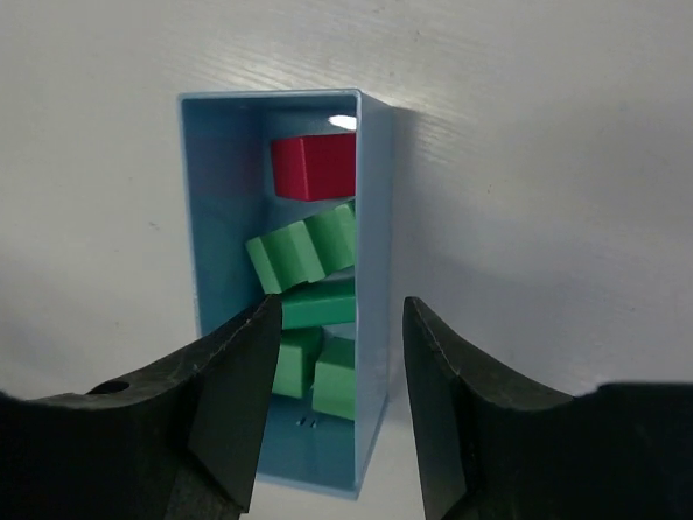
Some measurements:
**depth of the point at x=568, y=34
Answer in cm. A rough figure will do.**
20 centimetres, roughly.

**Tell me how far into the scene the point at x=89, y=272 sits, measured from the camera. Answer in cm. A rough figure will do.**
It's about 31 centimetres away.

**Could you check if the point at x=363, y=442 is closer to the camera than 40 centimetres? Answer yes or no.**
Yes

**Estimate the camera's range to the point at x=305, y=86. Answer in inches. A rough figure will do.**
I'd estimate 9 inches.

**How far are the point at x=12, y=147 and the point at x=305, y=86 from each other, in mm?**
That's roughly 209 millimetres.

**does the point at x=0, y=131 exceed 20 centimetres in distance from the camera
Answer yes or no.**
Yes

